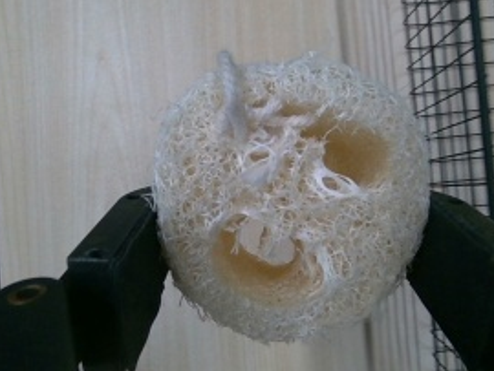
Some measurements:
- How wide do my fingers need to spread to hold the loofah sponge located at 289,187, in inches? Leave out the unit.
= 1.9
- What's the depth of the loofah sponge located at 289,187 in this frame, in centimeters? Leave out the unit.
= 6.8
